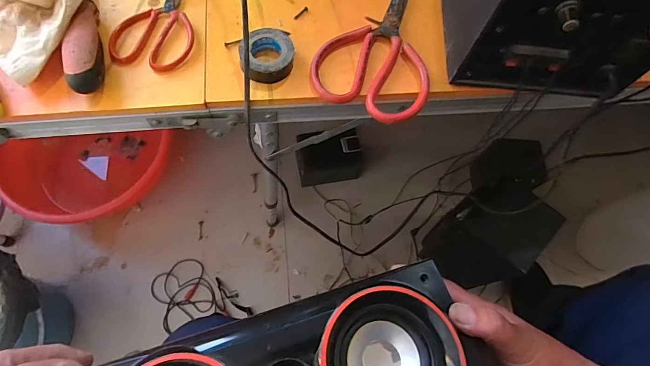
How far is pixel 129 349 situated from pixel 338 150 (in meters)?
0.610

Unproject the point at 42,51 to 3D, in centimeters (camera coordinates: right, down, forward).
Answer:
(-25.5, -11.9, 32.0)

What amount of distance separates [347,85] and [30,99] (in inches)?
12.11

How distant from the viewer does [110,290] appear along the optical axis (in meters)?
0.783

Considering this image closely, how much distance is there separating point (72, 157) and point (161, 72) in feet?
2.188

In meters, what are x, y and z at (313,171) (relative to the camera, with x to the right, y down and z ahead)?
(-0.028, -0.025, 0.828)

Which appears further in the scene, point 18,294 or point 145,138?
point 145,138

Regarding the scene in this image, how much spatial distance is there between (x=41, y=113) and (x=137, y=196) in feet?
1.540

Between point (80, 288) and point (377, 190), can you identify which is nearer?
point (80, 288)

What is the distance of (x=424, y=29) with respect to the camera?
41.2 cm

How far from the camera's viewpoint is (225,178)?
0.867 metres

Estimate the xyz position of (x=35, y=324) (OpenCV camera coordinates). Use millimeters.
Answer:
(-476, 232, 581)

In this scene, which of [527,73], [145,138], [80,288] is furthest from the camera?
[145,138]

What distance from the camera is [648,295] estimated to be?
0.395 metres

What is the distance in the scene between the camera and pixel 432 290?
0.295 metres

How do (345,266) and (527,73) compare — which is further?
(345,266)

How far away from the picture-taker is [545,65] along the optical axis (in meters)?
0.338

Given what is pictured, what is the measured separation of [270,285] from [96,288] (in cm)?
37.9

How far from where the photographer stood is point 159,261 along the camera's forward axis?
811mm

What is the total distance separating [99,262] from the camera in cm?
80.0

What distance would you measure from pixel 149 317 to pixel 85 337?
13.1 cm

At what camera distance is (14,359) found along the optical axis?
8.88 inches

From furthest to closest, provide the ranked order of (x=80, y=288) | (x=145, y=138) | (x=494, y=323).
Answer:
(x=145, y=138) → (x=80, y=288) → (x=494, y=323)
